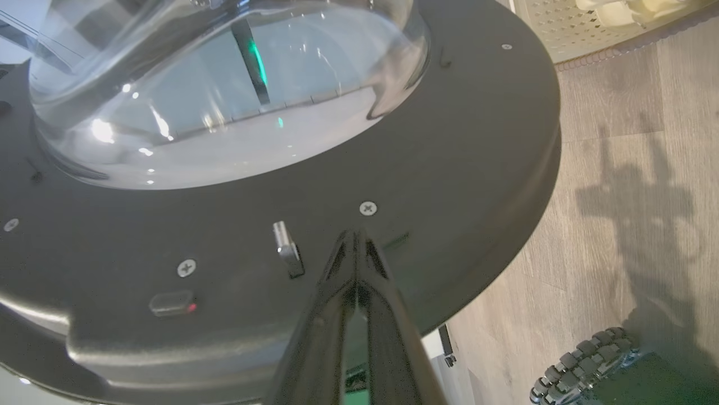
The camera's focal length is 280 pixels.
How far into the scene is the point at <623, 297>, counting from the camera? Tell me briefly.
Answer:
17.7 inches, roughly.
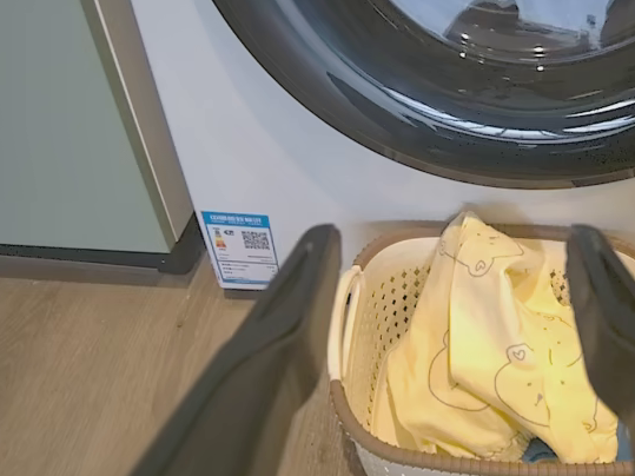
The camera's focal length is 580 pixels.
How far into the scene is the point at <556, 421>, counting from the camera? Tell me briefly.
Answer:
17.7 inches, roughly.
